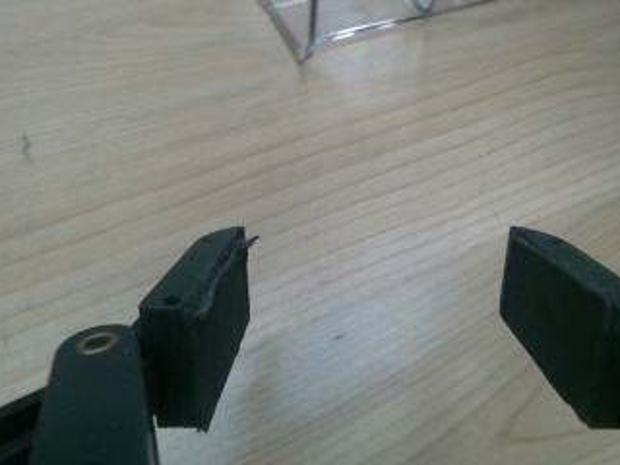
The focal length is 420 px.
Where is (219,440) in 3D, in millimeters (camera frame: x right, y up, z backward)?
(-28, -64, -130)

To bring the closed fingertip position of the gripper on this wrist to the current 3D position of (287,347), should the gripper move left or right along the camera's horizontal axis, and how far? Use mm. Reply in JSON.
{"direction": "left", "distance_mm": 23}

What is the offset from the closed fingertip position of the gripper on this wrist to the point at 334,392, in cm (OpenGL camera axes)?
(-0.8, -4.6, -2.6)

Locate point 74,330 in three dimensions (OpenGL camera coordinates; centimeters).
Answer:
(-7.9, -3.3, -14.4)

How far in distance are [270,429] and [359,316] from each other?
4.7 centimetres

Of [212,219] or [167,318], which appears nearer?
[167,318]

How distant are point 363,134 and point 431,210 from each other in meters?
0.047

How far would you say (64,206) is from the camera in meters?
0.167

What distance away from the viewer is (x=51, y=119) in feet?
0.617

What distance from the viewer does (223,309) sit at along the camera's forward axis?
8.1 cm

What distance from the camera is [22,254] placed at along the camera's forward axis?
15.7cm

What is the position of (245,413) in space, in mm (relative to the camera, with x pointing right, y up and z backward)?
(-20, -58, -134)

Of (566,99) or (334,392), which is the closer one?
(334,392)

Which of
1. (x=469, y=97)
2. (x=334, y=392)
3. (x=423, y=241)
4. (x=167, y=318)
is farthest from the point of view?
(x=469, y=97)

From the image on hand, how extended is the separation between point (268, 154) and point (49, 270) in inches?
3.70

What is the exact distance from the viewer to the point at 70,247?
15.9 cm

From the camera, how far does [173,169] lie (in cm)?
17.8

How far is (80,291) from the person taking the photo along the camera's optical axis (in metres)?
0.151

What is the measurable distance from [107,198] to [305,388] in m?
0.107

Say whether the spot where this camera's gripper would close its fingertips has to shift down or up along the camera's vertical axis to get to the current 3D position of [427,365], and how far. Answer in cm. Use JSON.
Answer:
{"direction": "down", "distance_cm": 3.9}

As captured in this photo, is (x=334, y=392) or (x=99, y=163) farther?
(x=99, y=163)

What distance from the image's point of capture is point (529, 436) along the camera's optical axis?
13.1 centimetres

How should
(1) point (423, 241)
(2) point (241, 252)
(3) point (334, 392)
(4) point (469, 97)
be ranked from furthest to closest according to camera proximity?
1. (4) point (469, 97)
2. (1) point (423, 241)
3. (3) point (334, 392)
4. (2) point (241, 252)

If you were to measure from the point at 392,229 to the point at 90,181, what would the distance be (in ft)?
0.406

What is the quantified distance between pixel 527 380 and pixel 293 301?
0.280 feet

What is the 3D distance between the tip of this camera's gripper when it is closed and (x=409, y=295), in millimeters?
50

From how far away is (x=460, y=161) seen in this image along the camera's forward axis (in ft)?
0.592
